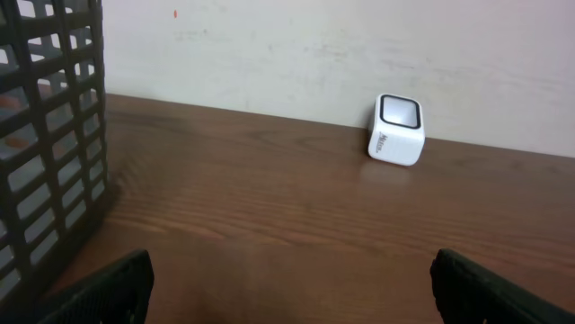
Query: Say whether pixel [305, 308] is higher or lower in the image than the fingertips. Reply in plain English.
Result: In the image, pixel [305, 308] appears lower than the fingertips.
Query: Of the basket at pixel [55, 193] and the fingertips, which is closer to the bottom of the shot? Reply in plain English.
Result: The fingertips are nearer the bottom of the shot than the basket at pixel [55, 193].
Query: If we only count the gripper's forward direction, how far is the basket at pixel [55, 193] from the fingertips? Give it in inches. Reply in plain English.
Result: Projected onto the approach axis, the distance from the fingertips to the basket at pixel [55, 193] comes to 4.3 in.
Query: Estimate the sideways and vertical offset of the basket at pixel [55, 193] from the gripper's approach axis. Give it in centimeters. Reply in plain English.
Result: In the gripper's own frame, pointing the fingers straight at the basket at pixel [55, 193] calls for a shift of 17.1 cm left and 4.1 cm down.
